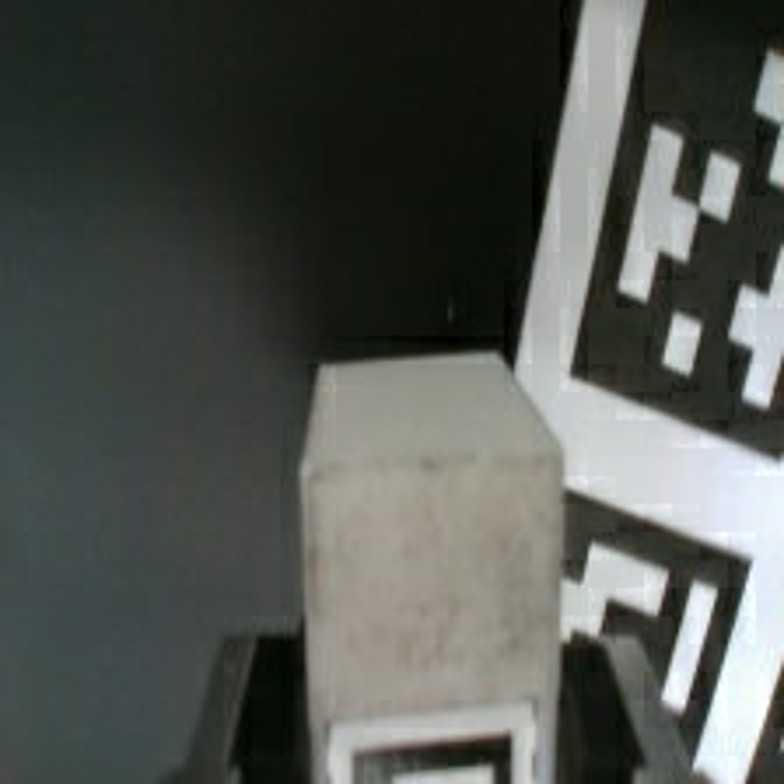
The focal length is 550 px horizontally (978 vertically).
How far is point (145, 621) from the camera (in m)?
0.119
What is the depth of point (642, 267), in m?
0.109
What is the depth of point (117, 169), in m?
0.101
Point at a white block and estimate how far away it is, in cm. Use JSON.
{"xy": [435, 509], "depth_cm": 6.3}
